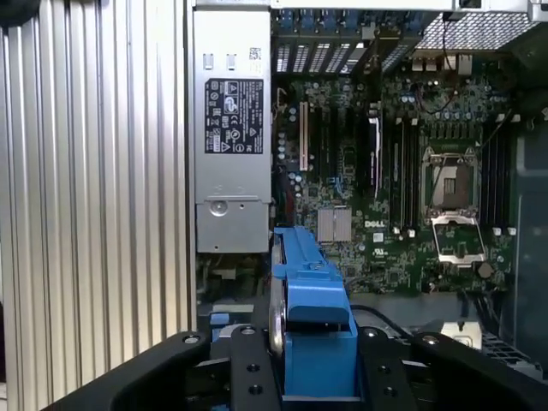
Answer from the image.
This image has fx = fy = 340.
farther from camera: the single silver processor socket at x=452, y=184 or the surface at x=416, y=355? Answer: the single silver processor socket at x=452, y=184
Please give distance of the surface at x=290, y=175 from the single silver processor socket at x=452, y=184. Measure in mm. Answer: 215 millimetres
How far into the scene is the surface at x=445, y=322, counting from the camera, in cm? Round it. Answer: 37 centimetres
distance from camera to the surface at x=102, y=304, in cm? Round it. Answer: 45 centimetres
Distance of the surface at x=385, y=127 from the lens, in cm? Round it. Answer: 43 centimetres
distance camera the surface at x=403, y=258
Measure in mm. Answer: 447 millimetres
